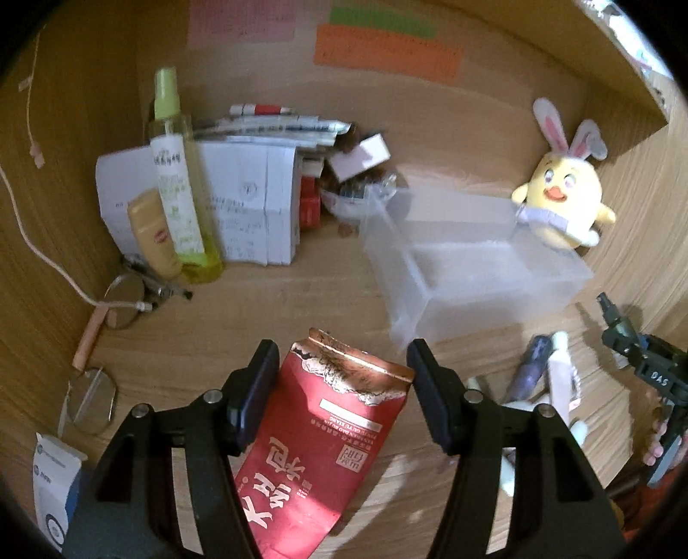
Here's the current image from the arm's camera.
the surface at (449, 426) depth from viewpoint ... 63 mm
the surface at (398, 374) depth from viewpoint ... 97 mm
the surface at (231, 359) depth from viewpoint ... 201 mm
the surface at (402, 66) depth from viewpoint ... 275 mm
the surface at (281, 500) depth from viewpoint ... 76 mm
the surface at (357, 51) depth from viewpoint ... 257 mm
